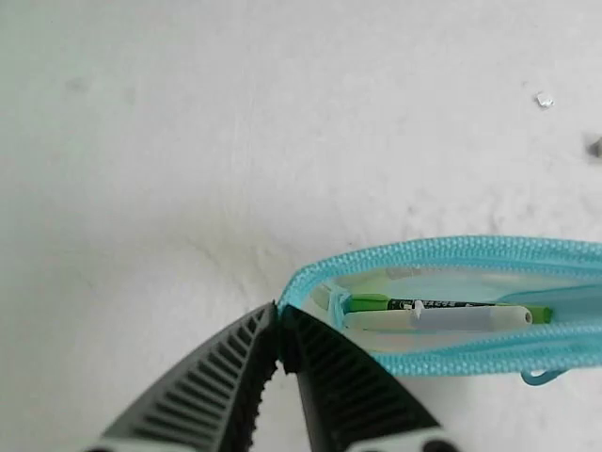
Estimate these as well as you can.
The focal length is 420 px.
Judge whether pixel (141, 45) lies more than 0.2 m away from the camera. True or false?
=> True
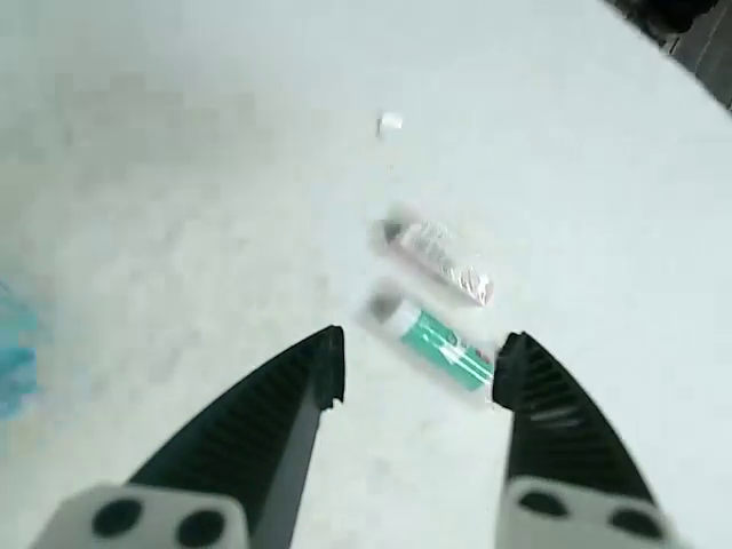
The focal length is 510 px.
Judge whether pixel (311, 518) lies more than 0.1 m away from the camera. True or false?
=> True
